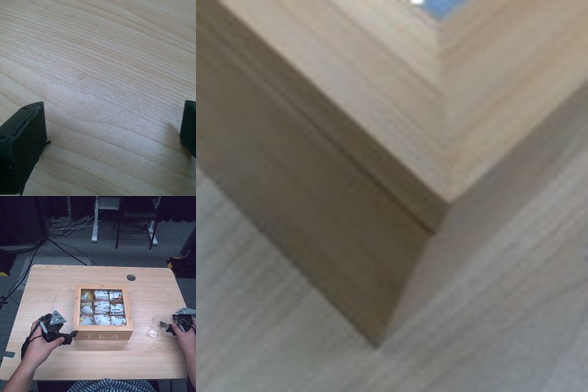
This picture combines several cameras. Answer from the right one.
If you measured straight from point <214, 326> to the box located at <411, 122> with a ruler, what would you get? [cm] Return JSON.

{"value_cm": 9.2}

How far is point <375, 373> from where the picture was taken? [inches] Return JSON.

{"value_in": 7.1}

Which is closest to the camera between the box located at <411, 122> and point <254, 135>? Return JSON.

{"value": "box located at <411, 122>"}

